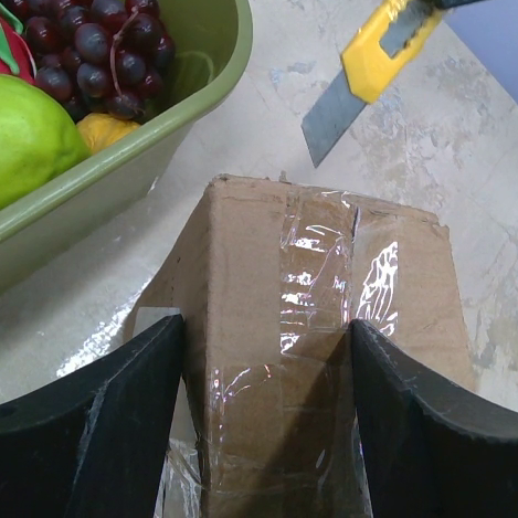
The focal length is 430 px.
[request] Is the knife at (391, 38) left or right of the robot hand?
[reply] right
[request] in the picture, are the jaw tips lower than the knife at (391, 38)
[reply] Yes.
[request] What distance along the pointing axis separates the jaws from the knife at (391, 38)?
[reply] Approx. 3.2 inches.
